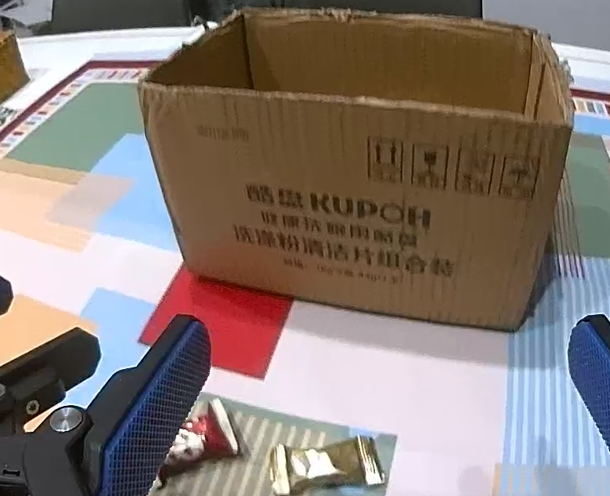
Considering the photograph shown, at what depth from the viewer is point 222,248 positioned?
311 millimetres

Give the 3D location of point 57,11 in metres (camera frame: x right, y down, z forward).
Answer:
(-0.584, -0.496, 0.894)

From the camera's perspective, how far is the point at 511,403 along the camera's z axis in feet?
0.830

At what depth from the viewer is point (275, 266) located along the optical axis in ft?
1.000

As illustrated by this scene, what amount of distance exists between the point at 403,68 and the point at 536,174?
6.57 inches

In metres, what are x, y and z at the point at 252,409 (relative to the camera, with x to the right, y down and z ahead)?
(-0.033, 0.096, 0.276)

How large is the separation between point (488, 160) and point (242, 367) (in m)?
0.192

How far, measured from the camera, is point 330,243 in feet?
0.897

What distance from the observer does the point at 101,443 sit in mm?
76

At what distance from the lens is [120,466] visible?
0.076 metres

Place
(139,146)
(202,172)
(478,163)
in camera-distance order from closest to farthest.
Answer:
(478,163) < (202,172) < (139,146)

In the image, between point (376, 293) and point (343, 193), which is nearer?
point (343, 193)

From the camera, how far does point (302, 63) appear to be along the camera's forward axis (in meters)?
0.354

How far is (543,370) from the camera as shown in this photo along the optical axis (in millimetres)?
264

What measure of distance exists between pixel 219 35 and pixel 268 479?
0.290 meters

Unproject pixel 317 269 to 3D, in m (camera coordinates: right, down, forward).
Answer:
(0.007, 0.013, 0.293)

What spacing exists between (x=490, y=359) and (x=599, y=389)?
193mm

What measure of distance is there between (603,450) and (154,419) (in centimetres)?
24.5

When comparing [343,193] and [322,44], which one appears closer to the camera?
[343,193]

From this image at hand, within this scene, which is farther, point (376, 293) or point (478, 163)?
point (376, 293)

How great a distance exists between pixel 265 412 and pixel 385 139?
0.170 metres

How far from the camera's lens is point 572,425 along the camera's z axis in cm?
23.4

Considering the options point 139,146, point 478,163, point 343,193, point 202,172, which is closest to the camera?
point 478,163
